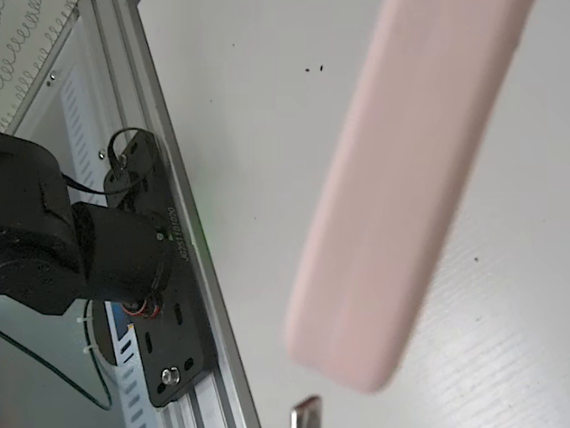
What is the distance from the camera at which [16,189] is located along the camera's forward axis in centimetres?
33.7

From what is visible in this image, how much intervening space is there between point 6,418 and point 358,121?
0.666m

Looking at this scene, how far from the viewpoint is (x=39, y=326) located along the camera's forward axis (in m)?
0.573

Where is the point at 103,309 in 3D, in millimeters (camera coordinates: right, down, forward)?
(-156, 79, 485)

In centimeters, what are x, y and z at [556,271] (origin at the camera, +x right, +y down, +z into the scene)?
(11.2, 2.3, 23.0)

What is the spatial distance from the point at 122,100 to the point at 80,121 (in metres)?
0.073

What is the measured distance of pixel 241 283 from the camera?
1.205ft

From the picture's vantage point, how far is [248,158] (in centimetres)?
38.3

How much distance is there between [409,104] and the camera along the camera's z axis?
0.052 meters

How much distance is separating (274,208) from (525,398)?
0.184 metres

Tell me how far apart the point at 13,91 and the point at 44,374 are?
313 millimetres

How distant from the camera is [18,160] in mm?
350

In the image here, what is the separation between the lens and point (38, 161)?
362mm

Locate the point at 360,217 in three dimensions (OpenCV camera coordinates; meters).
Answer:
(0.007, 0.001, 0.054)

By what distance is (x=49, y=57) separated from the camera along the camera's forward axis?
0.652 metres

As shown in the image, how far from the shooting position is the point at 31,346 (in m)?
0.578
